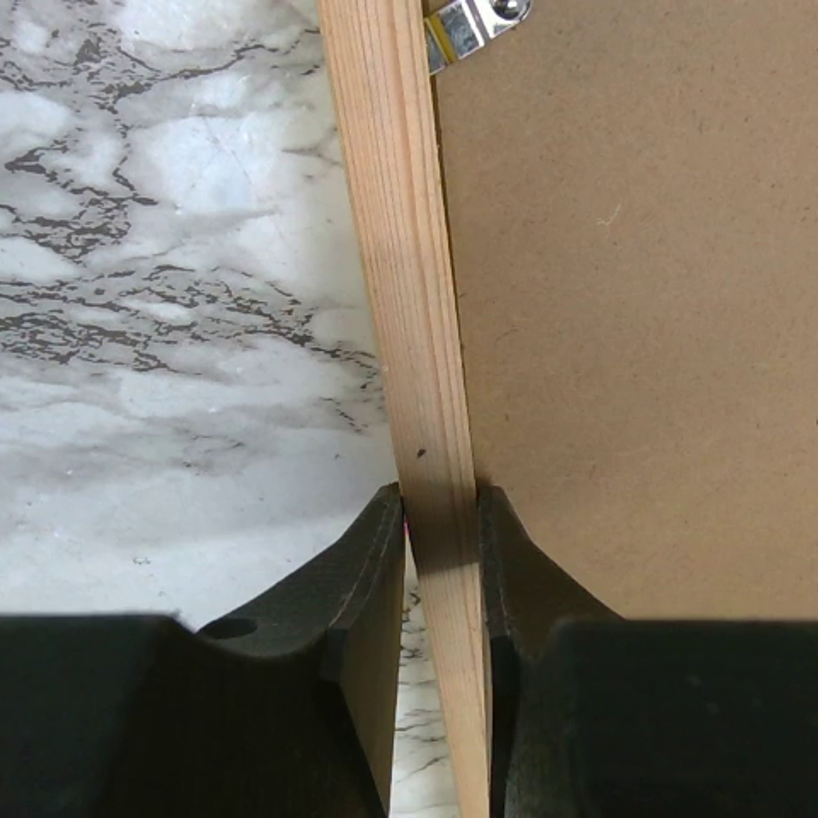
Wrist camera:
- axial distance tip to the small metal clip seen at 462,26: 3.9 cm
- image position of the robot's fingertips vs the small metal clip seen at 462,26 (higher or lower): lower
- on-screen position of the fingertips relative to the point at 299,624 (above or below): above
